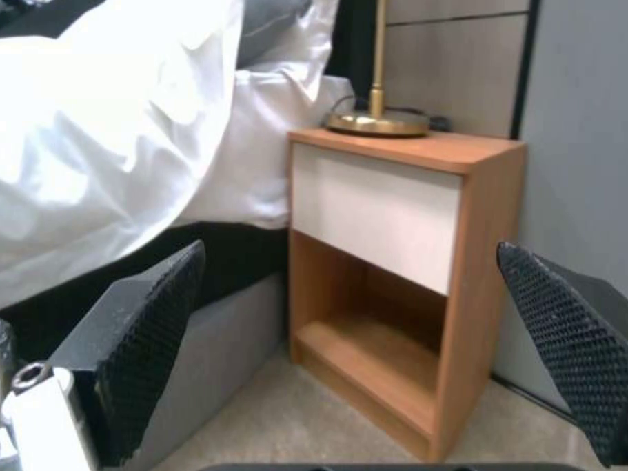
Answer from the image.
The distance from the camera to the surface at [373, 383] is 0.716 meters.
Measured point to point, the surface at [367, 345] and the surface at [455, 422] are 0.234 meters apart.
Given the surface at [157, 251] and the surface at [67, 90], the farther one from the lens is the surface at [157, 251].
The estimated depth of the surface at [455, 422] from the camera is 0.659 meters.
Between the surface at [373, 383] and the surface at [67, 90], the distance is 0.642 meters.
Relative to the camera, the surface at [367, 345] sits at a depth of 0.821 meters.
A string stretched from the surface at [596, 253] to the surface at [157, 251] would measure 0.833 meters.
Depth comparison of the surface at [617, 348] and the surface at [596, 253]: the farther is the surface at [596, 253].
